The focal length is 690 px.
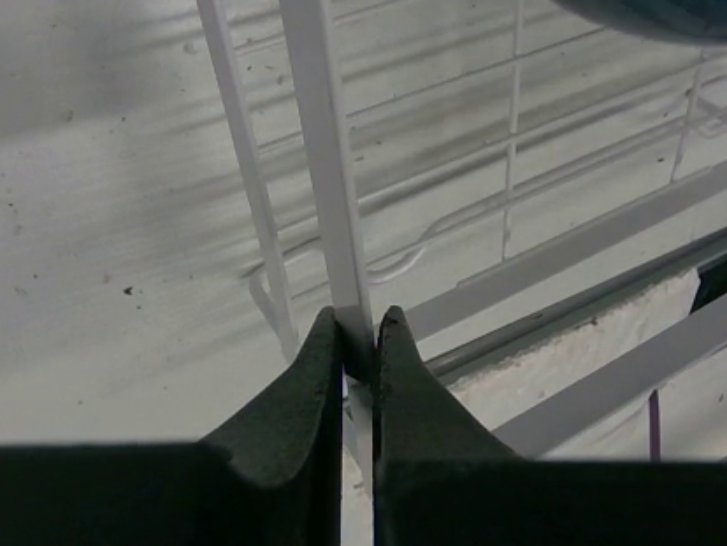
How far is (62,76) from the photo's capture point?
173 millimetres

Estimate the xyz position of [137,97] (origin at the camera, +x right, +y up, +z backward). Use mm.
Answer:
(-61, 48, -185)

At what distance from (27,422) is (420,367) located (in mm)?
171

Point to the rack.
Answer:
(308, 76)

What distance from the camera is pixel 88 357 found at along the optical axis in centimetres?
22.9

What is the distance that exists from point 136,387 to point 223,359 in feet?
0.105

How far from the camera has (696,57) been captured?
0.964 feet

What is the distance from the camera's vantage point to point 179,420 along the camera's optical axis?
26.6 centimetres

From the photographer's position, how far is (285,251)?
0.788ft

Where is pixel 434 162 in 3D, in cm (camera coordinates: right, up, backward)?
(2.7, 4.1, -25.3)

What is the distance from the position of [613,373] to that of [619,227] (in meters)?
0.149

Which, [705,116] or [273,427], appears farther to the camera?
[705,116]

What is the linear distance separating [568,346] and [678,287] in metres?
0.089

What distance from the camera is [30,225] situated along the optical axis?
7.59 inches

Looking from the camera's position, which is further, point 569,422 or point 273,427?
point 569,422

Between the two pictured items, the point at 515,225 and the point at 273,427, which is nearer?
the point at 273,427

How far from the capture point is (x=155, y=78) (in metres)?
0.184

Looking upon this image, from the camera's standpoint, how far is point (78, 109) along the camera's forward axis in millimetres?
180
